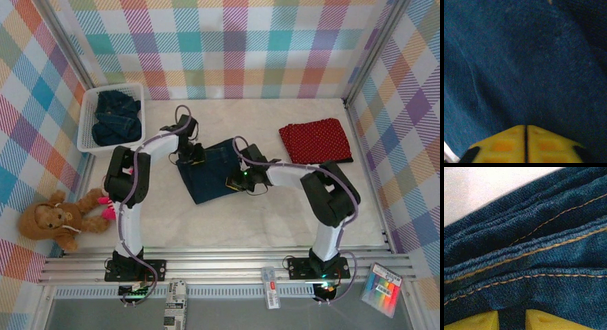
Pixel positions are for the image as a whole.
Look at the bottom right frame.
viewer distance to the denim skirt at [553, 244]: 8 centimeters
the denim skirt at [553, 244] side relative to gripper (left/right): right
